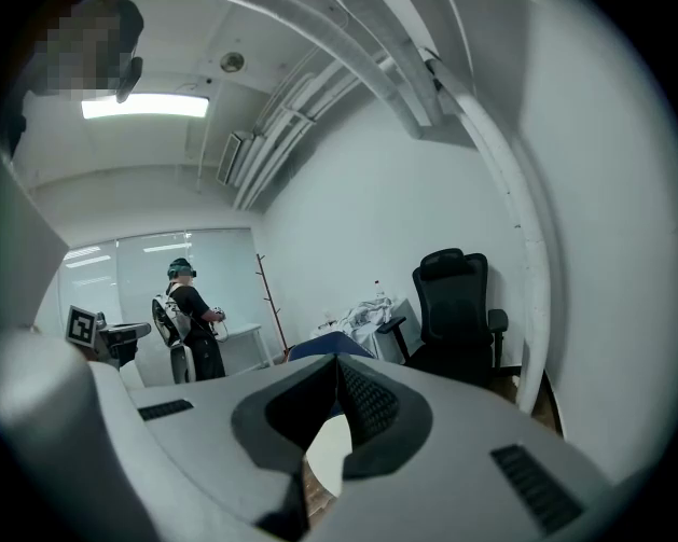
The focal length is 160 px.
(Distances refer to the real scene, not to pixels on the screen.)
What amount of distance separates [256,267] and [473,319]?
9.065ft

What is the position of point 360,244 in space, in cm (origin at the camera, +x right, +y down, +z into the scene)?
(20.0, -25.1, 149.5)

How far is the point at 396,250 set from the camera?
4.194ft

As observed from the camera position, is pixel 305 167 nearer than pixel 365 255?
No

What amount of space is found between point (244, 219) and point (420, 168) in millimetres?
2627

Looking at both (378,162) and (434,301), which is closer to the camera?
(434,301)

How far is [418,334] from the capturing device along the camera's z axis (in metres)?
1.211

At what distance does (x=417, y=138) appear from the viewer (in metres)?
0.994

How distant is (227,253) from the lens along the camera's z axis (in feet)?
7.209

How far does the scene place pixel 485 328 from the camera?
2.386 feet

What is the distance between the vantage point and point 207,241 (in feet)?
6.569

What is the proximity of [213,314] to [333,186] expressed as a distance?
1705 millimetres

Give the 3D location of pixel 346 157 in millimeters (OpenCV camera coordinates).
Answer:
(72, -1126, 1437)

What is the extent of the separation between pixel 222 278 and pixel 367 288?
6.673 ft

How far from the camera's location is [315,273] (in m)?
1.975

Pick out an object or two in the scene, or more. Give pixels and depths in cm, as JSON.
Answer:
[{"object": "cushion", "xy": [331, 346], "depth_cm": 73.3}]

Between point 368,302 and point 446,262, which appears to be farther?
point 368,302

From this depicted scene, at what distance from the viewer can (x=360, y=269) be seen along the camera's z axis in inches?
60.50
